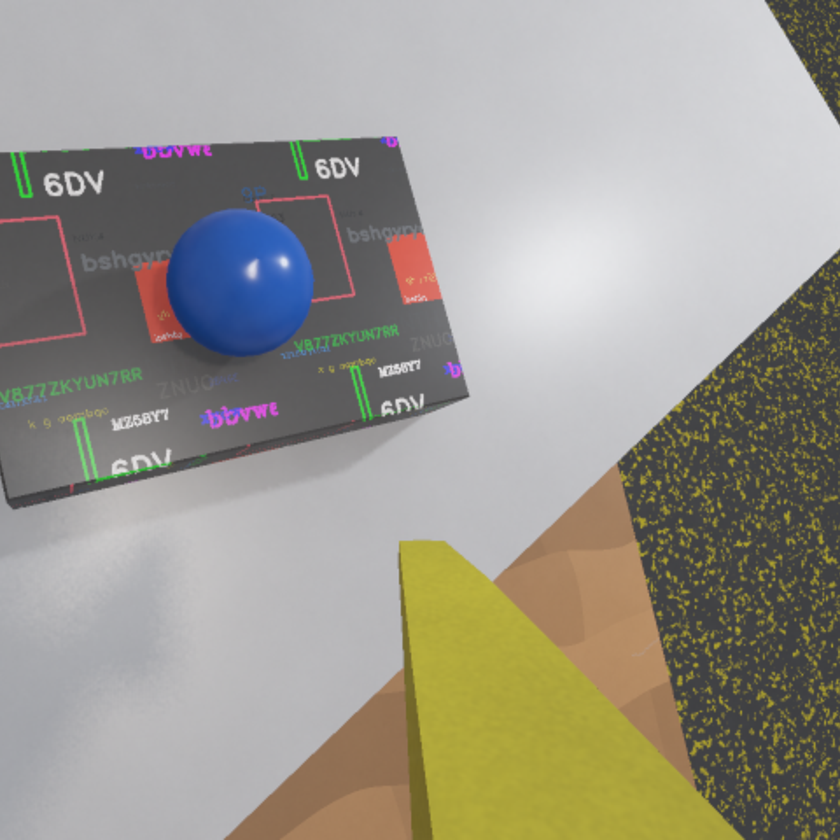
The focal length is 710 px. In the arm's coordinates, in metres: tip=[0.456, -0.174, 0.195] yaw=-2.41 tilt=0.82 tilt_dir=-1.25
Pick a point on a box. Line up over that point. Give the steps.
Box: pixel (116, 336)
Where the gripper would land if lowered straight down: (95, 557)
Offset right in the picture ≈ 0.001 m
Offset up in the picture ≈ 0.061 m
Picture right, in the arm's axes = (cos(yaw), sin(yaw)) = (cos(-2.41), sin(-2.41)) = (-0.744, -0.668)
Picture up, in the arm's axes = (-sin(yaw), cos(yaw)) = (0.668, -0.744)
Move = offset right * picture right + offset up * picture up = 0.001 * (-0.744, -0.668) + 0.061 * (0.668, -0.744) = (0.040, -0.046) m
Goal = tip + move = (0.456, -0.174) + (0.040, -0.046) = (0.496, -0.220) m
Length of the move = sqrt(0.040^2 + (-0.046)^2) = 0.061 m
Lined up already (within 0.02 m)? 0.061 >= 0.02, so no
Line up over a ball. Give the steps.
Ball: pixel (240, 282)
Where the gripper would land if lowered straight down: (95, 557)
Offset right in the picture ≈ 0.028 m
Offset up in the picture ≈ 0.067 m
Picture right, in the arm's axes = (cos(yaw), sin(yaw)) = (cos(-2.41), sin(-2.41)) = (-0.744, -0.668)
Picture up, in the arm's axes = (-sin(yaw), cos(yaw)) = (0.668, -0.744)
Move = offset right * picture right + offset up * picture up = 0.028 * (-0.744, -0.668) + 0.067 * (0.668, -0.744) = (0.024, -0.069) m
Goal = tip + move = (0.456, -0.174) + (0.024, -0.069) = (0.480, -0.243) m
Length of the move = sqrt(0.024^2 + (-0.069)^2) = 0.073 m
Lined up already (within 0.02 m)? 0.073 >= 0.02, so no
